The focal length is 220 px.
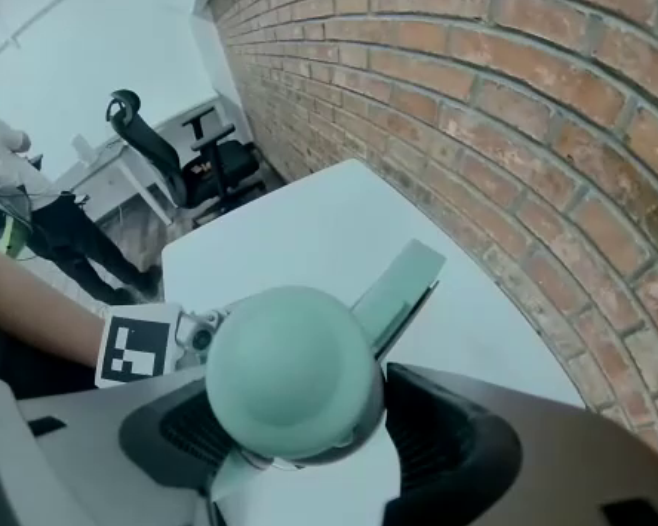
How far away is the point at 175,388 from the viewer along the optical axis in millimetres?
55

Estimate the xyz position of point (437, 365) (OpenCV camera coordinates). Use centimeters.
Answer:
(17.0, 15.8, 31.5)

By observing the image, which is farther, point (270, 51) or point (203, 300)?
point (270, 51)

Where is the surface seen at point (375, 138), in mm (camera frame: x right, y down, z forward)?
(114, -294, 484)

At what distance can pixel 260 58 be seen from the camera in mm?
788

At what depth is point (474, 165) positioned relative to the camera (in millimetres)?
303

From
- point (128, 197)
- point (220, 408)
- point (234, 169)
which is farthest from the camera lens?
point (128, 197)

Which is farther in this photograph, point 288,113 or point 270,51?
point 288,113

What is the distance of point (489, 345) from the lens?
31.8 cm

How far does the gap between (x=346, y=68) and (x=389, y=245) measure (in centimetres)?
42.4

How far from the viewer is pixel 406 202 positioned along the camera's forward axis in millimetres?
494

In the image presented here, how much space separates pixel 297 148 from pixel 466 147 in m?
0.89

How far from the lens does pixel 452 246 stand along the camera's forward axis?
1.382ft

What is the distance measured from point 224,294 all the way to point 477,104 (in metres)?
0.53

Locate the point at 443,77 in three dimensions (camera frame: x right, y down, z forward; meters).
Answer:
(0.177, -0.275, 0.259)

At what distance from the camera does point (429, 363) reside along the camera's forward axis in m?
0.32

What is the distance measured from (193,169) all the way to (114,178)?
4.441ft

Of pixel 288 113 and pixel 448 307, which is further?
pixel 288 113

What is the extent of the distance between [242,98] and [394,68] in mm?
1823

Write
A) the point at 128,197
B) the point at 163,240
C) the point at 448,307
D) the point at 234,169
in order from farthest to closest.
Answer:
the point at 128,197 → the point at 163,240 → the point at 234,169 → the point at 448,307

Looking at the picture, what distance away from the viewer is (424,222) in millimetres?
458

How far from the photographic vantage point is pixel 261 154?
6.398ft

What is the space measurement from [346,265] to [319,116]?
1.793 ft
